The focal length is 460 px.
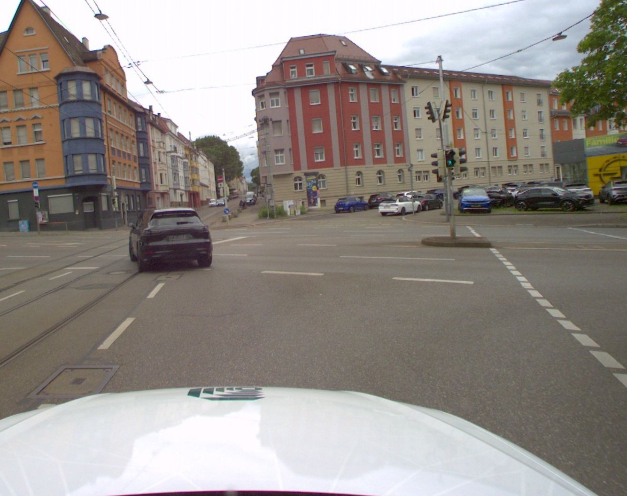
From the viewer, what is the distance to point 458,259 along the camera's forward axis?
12.8 m

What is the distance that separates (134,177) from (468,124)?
149ft

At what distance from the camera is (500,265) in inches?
463

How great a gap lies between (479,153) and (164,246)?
213 feet

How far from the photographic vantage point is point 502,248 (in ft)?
48.9

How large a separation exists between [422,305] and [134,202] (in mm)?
50414

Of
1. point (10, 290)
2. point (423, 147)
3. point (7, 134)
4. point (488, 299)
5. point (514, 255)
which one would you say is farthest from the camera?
point (423, 147)

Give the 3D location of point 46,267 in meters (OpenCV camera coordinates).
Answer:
(-8.58, 0.68, 13.31)

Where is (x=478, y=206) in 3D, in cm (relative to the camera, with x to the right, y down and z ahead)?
(1003, -273, 3179)

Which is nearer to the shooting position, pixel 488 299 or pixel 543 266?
pixel 488 299

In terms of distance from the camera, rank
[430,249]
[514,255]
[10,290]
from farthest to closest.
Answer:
[430,249] > [514,255] > [10,290]

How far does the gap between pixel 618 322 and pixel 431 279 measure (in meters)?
3.39

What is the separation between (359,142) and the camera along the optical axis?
5556cm

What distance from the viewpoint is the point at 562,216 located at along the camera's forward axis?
2780cm

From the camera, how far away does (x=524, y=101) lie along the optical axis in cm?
7463

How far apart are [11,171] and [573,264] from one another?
141ft

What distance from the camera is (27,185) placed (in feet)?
124

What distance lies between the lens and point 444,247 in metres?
15.2

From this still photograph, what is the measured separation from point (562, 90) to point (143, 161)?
151 feet

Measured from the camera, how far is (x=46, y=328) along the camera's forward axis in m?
5.92

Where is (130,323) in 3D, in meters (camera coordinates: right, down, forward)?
(-2.62, 1.07, 6.18)

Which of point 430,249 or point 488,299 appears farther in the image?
point 430,249

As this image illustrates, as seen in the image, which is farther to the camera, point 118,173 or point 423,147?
point 423,147
